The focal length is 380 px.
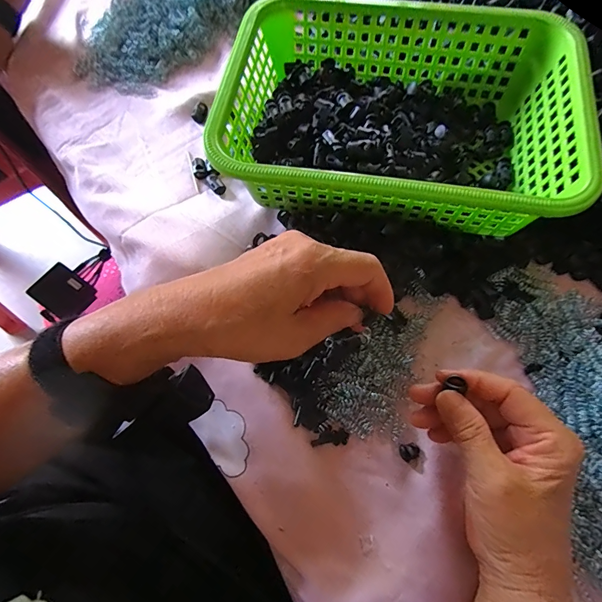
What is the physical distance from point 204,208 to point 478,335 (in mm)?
278

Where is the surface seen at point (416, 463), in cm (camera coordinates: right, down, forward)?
(8.7, 12.4, 27.7)

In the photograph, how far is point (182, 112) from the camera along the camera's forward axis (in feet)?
1.436

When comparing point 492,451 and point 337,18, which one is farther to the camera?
point 337,18

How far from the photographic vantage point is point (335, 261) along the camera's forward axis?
0.695 feet

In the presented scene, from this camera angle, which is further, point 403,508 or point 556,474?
point 403,508

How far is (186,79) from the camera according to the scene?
458mm

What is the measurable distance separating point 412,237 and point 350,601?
0.895 feet

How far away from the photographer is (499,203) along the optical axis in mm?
268

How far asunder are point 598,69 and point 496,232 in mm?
161

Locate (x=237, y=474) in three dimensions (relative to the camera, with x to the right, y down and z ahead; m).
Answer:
(-0.049, 0.134, 0.281)

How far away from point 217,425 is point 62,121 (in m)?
0.380

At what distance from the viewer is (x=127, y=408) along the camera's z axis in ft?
0.972

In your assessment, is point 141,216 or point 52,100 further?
point 52,100

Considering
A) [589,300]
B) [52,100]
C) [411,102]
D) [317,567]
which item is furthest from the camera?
[52,100]

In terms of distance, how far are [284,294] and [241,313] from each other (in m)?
0.025

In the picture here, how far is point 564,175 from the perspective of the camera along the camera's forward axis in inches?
11.83

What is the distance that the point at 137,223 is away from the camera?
35.8cm

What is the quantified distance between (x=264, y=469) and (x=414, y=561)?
0.392 ft

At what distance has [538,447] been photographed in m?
0.212

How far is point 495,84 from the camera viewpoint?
396 mm

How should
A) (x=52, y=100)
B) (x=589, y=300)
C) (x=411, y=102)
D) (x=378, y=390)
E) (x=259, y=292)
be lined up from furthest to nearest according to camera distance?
(x=52, y=100), (x=411, y=102), (x=589, y=300), (x=378, y=390), (x=259, y=292)

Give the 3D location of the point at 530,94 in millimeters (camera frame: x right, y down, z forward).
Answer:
(224, -200, 378)
